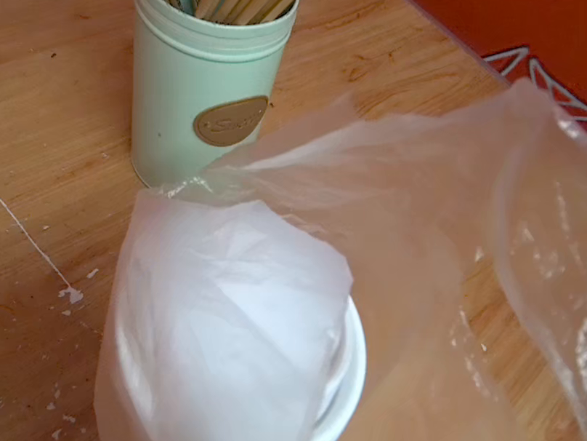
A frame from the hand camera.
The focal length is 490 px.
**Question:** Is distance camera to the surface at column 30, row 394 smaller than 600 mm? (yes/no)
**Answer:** yes

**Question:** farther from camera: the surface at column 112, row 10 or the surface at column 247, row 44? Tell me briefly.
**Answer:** Looks like the surface at column 112, row 10.

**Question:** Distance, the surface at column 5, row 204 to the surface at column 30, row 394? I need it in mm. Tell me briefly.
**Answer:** 145 mm

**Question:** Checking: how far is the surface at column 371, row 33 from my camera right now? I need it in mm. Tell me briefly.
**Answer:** It's 624 mm away.

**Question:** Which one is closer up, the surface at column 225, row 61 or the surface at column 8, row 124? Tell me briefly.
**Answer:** That would be the surface at column 225, row 61.

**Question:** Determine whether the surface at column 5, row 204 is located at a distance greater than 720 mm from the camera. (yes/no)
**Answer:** no

